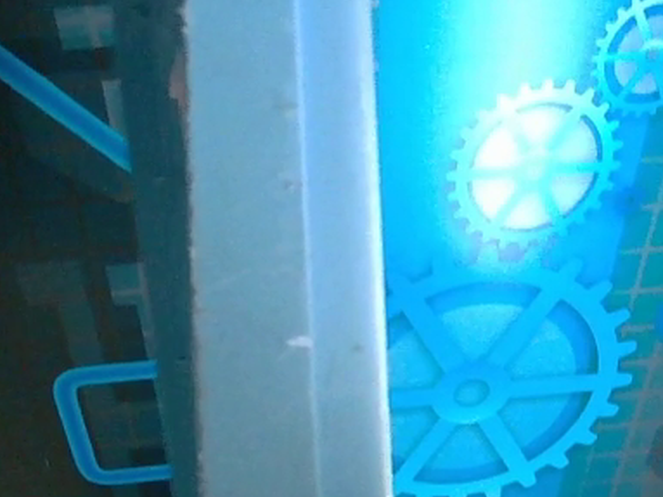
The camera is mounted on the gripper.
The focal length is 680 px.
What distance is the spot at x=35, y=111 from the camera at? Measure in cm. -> I'd estimate 42 centimeters.
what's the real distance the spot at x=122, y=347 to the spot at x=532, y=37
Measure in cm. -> Roughly 36 centimeters.
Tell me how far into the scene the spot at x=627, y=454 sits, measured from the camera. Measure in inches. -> Somewhere near 25 inches.
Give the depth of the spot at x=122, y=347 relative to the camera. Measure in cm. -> About 51 centimeters.
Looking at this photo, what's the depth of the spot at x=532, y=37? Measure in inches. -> Looks like 17 inches.
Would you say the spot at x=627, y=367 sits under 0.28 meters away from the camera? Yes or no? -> no
